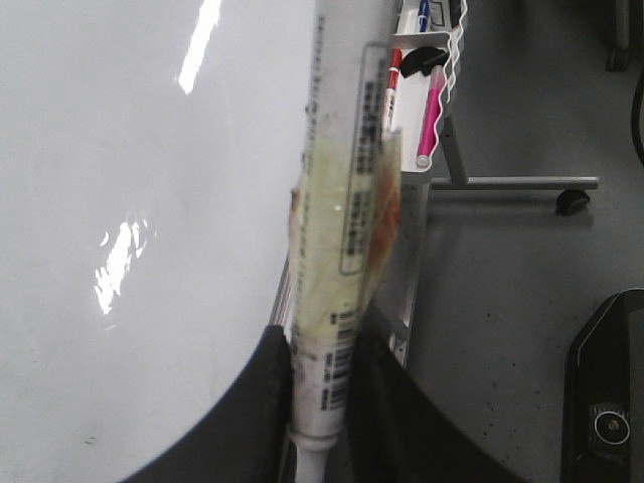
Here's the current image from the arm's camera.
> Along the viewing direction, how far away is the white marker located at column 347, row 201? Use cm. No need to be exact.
Roughly 8 cm.
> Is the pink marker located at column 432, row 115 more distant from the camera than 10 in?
Yes.
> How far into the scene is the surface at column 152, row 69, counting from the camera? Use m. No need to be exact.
Roughly 0.32 m.
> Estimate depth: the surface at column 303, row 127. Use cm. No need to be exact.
Roughly 37 cm.
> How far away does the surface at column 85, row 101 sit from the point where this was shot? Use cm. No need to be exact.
Roughly 29 cm.
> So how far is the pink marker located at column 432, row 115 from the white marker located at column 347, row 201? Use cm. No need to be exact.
Roughly 49 cm.
